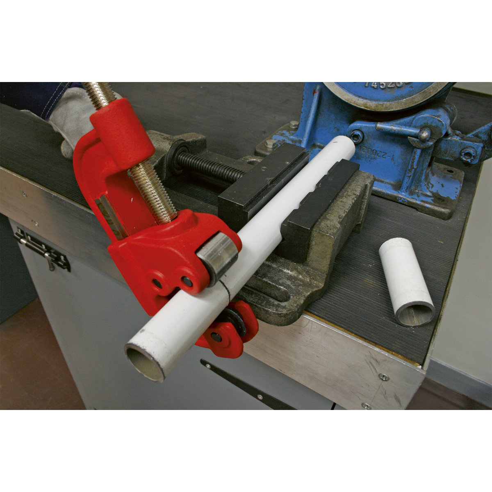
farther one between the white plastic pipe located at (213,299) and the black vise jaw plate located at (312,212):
the black vise jaw plate
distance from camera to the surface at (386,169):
26 inches
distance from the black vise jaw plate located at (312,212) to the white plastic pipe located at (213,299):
6 inches
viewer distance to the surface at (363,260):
22 inches
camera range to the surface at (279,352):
22 inches
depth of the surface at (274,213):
20 inches
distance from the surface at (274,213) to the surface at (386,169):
10 inches
